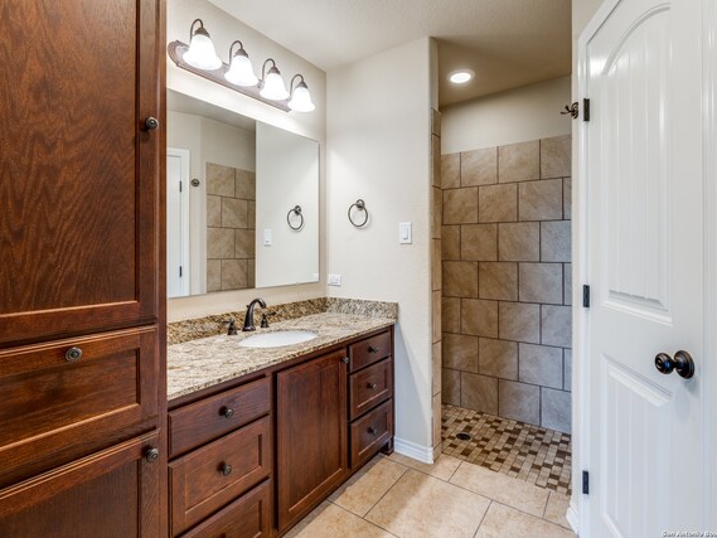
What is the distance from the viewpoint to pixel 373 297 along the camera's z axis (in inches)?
91.2

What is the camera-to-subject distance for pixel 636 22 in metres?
1.08

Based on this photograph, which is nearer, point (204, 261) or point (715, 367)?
point (715, 367)

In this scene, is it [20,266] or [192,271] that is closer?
[20,266]

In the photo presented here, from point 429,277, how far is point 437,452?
1.07 meters

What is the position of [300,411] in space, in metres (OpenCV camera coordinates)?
(-0.25, 0.61, 1.58)

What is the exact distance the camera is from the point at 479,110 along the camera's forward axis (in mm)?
2803

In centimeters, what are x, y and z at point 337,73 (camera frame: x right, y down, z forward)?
(-14, -132, 246)

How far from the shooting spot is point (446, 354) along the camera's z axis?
2.98 m

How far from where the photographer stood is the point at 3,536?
78 centimetres

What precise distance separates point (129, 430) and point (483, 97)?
297cm

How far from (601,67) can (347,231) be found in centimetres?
155

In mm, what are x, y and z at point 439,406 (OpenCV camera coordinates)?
(499, 846, 2229)

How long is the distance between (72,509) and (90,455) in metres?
0.12

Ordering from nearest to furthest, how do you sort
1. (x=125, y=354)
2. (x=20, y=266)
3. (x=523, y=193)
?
(x=20, y=266) → (x=125, y=354) → (x=523, y=193)

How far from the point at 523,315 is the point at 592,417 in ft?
4.18

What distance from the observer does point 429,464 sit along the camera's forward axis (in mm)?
2100

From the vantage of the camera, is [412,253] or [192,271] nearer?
[192,271]

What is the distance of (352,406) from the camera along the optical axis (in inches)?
74.1

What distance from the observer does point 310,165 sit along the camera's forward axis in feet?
7.91

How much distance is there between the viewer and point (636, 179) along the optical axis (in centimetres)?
110

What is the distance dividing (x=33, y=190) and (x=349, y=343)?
1.36 meters

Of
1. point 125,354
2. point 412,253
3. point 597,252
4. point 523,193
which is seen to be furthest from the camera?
point 523,193
